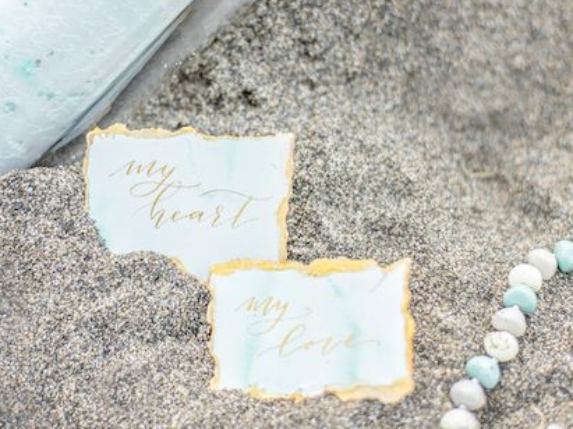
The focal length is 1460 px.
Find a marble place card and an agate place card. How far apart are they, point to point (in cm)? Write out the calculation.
Marble place card: pixel (312, 329), depth ≈ 54.5 cm
Agate place card: pixel (190, 194), depth ≈ 56.7 cm
Gap in the image plane ≈ 6.8 cm
Depth gap = 56.7 − 54.5 = 2.2 cm
Straight-line distance = √(gap in the image plane² + depth gap²) = √(6.8² + 2.2²) = 7.1 cm
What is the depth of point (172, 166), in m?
0.569
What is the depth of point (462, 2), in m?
0.626
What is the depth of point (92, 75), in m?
0.561
